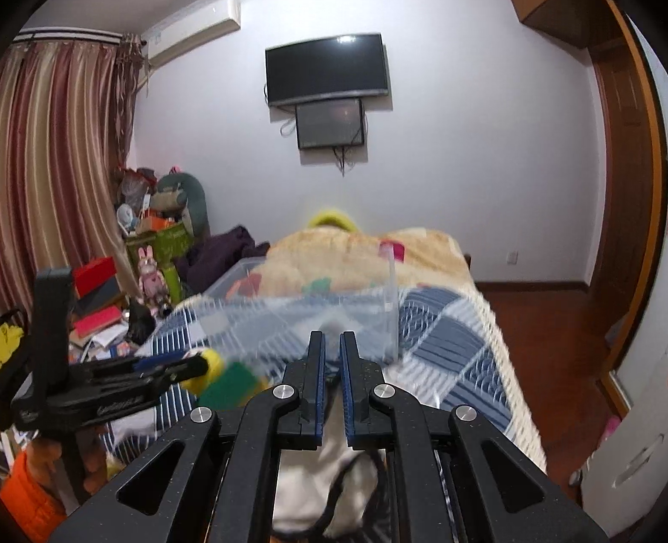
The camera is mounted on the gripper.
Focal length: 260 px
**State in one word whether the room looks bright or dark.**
Bright

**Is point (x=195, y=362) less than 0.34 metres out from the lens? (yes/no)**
Yes

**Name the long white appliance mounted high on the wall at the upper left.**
An air conditioner

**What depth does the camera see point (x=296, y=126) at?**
Approximately 1.46 metres

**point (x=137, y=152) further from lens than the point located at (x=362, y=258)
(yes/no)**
Yes

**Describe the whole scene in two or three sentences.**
A gripper points toward a bed covered with patterned bedding, with a clear plastic bin and some colourful items on it. A cluttered pile of belongings sits on the left beside striped curtains, and a person's hand holds a second black device there. A screen hangs on the pale back wall, and a reddish-brown floor leads to a wooden doorway on the right.

